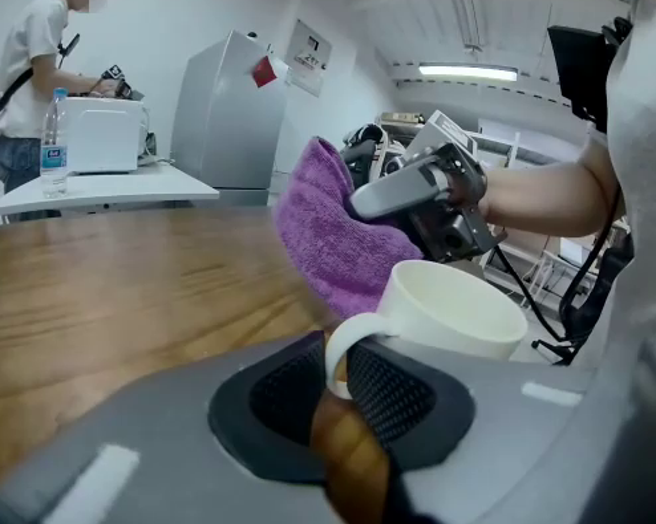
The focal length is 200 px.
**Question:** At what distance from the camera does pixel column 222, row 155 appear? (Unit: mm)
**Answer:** 958mm

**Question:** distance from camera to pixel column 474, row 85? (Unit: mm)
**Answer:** 2128mm

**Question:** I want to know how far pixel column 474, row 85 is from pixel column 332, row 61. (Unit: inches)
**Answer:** 106.1in

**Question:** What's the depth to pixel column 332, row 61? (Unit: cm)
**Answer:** 151.0cm

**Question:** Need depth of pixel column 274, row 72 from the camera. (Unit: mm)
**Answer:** 899mm

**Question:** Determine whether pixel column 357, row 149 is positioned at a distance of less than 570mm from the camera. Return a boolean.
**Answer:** false

